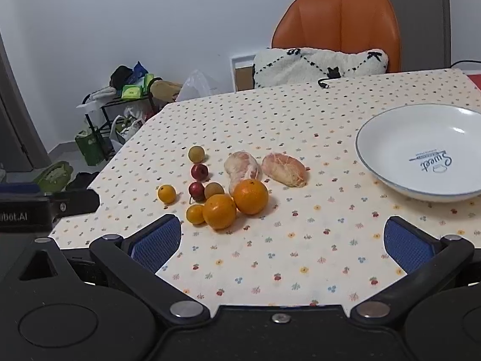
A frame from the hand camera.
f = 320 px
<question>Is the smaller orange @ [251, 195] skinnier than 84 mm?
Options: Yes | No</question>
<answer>Yes</answer>
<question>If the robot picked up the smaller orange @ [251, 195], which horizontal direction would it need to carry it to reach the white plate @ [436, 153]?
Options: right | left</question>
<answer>right</answer>
